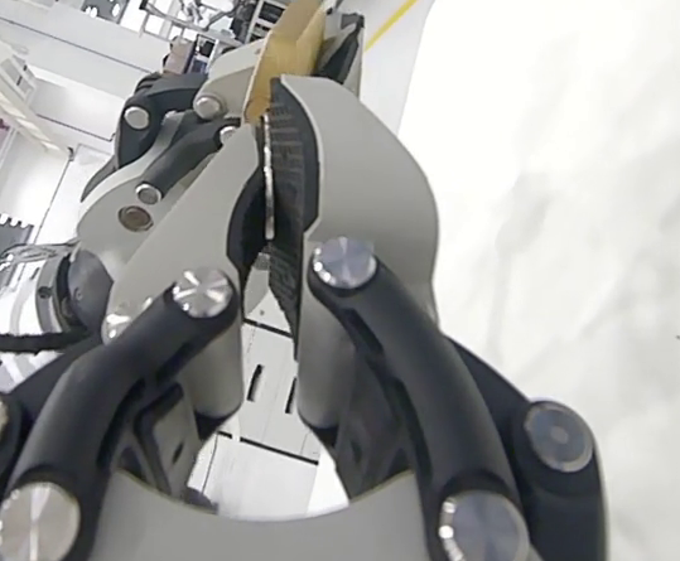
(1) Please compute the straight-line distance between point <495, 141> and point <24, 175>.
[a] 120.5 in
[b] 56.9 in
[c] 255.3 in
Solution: c
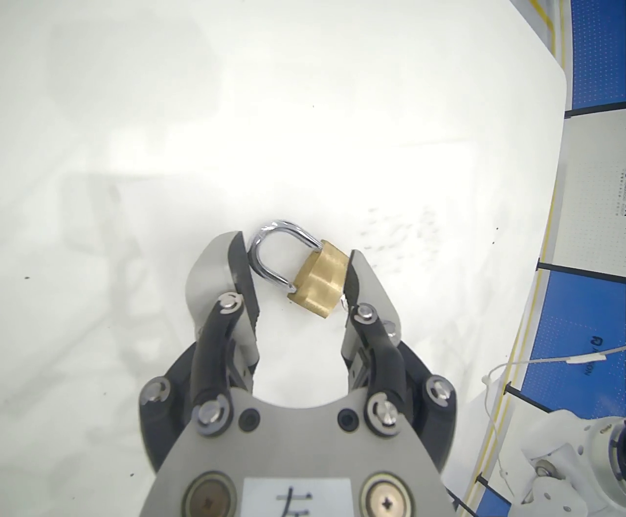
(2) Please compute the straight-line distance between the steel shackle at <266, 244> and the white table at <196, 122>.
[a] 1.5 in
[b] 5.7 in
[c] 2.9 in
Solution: c
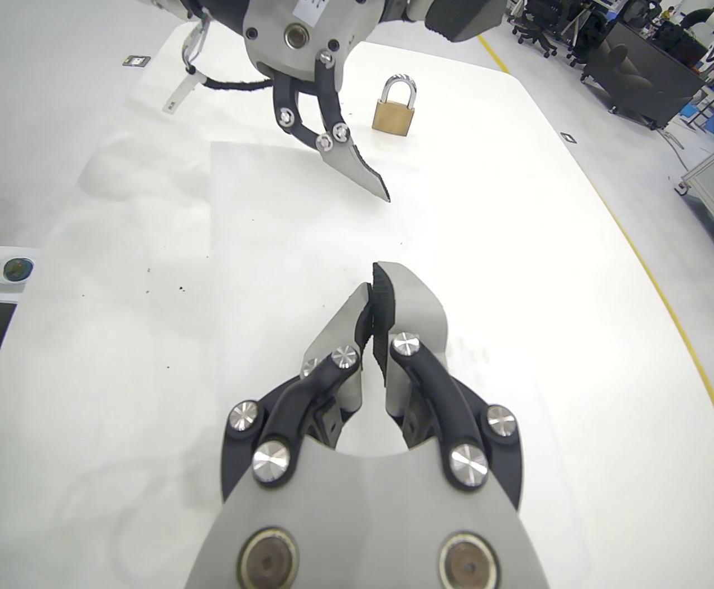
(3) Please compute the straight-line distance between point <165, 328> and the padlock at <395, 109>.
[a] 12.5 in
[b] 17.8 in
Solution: a
